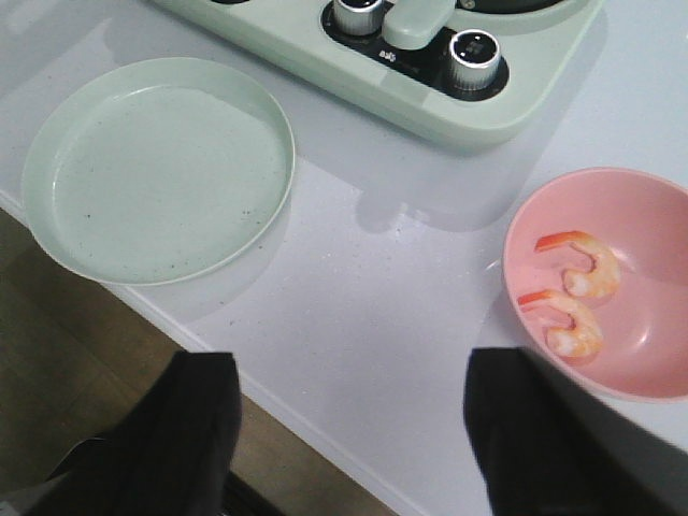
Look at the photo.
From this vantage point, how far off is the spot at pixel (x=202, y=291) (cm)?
35.0 cm.
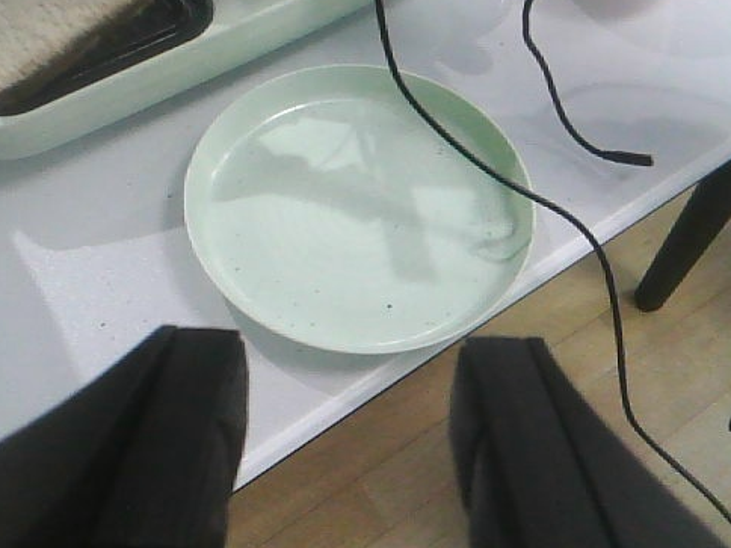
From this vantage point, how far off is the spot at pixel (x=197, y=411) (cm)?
9.5 cm.
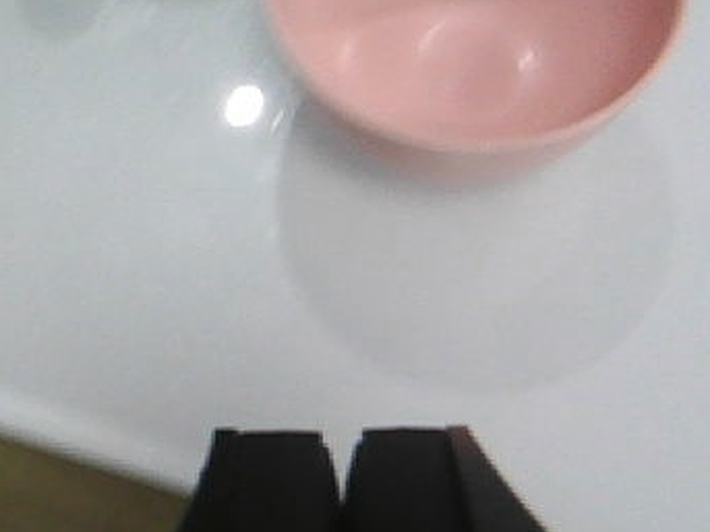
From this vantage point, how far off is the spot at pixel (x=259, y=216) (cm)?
35.1 cm.
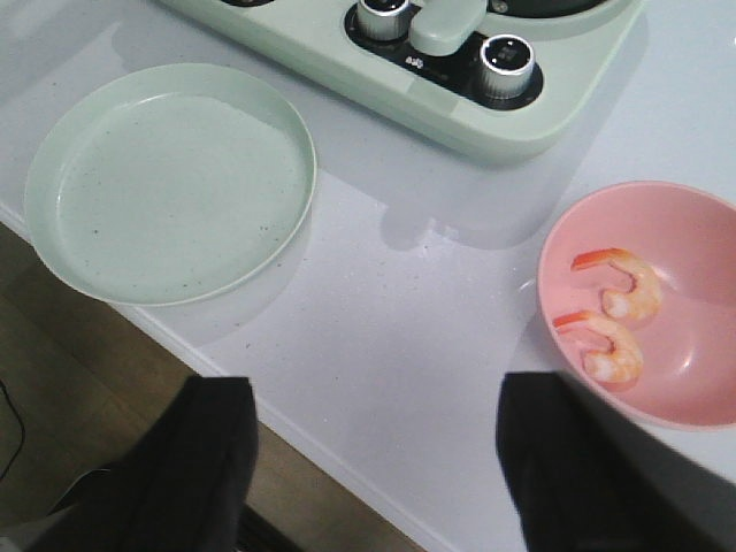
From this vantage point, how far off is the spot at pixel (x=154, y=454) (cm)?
9.3 cm.
